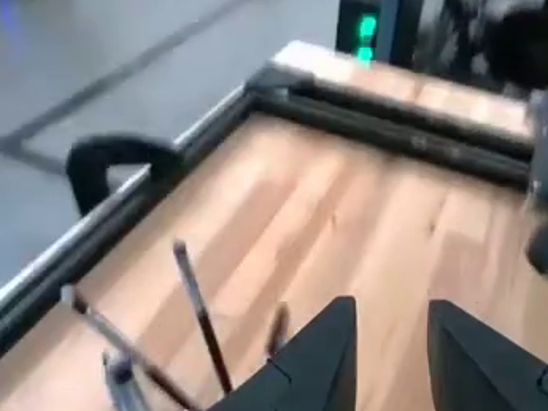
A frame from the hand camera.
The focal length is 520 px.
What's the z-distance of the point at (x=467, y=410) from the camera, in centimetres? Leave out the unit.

8

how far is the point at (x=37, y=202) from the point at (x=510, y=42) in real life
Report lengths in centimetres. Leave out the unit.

159

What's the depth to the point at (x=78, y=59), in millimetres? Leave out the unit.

2333

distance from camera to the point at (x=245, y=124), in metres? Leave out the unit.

0.56

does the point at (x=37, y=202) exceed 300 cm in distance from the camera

no

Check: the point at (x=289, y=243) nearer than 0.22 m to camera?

no

